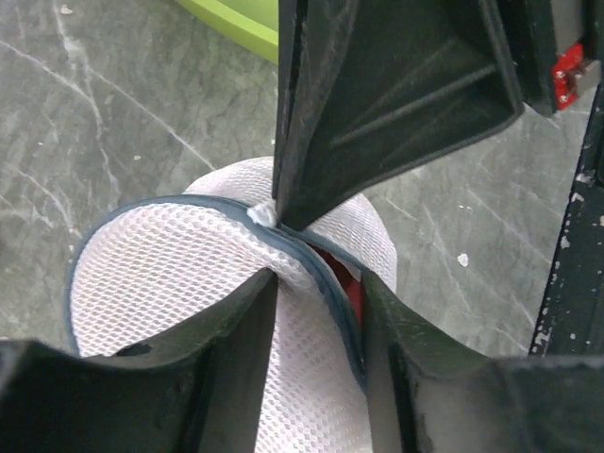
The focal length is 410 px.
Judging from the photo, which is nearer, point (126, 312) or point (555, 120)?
point (126, 312)

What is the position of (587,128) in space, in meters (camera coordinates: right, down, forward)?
(0.251, -0.086, 0.336)

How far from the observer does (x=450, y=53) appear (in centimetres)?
10.1

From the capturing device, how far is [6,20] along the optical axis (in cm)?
35.1

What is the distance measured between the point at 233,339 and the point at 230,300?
22 mm

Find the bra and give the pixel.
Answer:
[341, 269]

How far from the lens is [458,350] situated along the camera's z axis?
0.075 m

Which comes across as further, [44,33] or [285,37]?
[44,33]

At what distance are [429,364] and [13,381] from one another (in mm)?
54

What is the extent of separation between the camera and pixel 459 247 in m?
0.323

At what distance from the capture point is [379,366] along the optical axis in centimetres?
8.5

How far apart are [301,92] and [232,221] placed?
56 millimetres

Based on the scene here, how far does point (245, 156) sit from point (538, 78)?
0.862 feet

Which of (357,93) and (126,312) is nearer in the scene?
(357,93)

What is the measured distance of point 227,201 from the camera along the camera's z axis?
14.8cm

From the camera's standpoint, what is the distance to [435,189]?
32.9 cm

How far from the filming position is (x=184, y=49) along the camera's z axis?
34.7 cm

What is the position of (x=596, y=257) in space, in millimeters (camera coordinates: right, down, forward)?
(247, 26, 319)
